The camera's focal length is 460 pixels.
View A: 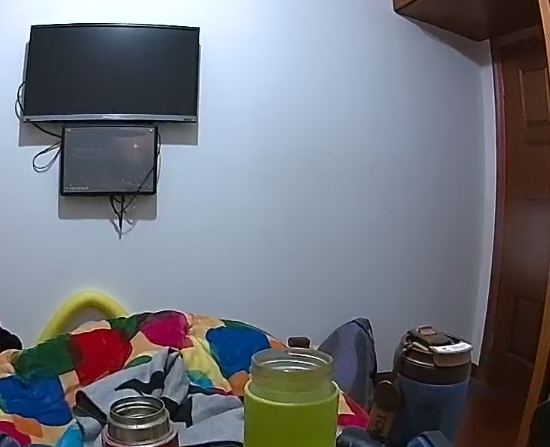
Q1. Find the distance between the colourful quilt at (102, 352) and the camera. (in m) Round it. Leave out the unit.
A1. 0.9

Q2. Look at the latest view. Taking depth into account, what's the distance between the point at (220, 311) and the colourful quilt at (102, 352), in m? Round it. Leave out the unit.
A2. 1.2

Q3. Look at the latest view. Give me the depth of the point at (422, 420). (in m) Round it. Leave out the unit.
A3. 0.4

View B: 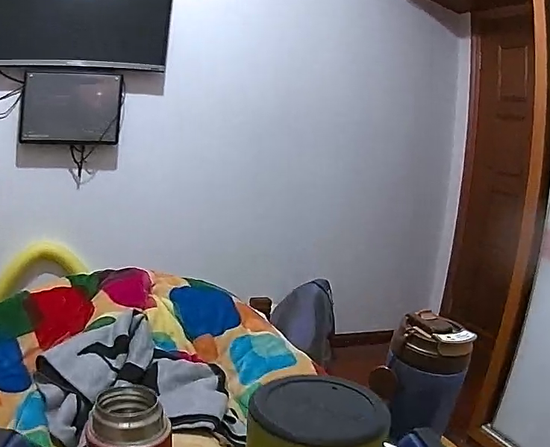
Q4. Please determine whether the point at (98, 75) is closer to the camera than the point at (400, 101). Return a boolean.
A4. true

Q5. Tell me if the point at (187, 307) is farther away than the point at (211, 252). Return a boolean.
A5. false

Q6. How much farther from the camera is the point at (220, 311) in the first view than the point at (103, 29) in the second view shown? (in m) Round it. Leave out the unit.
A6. 0.4

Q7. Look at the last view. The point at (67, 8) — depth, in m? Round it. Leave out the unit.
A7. 1.6

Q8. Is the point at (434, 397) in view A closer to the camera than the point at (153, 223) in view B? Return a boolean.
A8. true

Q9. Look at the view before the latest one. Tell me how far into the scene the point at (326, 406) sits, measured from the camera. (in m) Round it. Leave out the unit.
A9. 0.3

